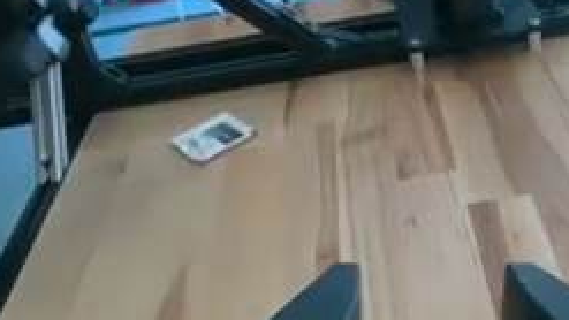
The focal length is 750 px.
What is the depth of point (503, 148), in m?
0.55
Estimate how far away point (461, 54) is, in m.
0.68
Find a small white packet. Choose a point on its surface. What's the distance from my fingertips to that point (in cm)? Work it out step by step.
Where the fingertips would meet: pixel (446, 291), depth: about 10.9 cm
Small white packet: pixel (222, 132), depth: about 62.7 cm
Ahead = object depth - fingertip depth = 62.7 - 10.9 = 51.8 cm
Right of the fingertips: about -13.8 cm
Down from the fingertips: about -4.5 cm
Total distance = sqrt(ahead^2 + right^2 + down^2) = sqrt(51.8^2 + (-13.8)^2 + (-4.5)^2) = 53.8 cm
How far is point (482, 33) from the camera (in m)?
0.67
